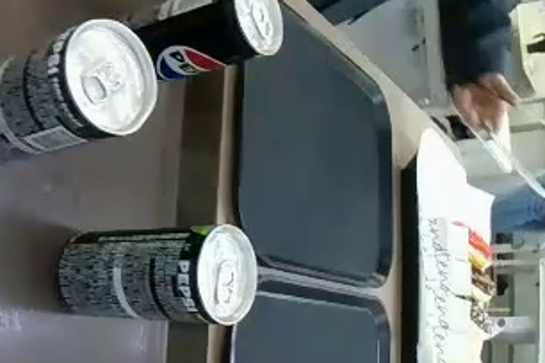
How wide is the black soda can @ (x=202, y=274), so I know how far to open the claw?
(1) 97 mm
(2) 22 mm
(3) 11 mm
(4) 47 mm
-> (4)
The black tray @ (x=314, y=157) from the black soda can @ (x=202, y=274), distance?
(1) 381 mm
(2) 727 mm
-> (1)
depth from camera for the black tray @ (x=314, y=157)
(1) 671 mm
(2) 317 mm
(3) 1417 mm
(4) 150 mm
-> (1)
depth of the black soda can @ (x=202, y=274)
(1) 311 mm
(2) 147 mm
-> (1)
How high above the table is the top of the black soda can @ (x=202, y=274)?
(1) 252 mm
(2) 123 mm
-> (2)
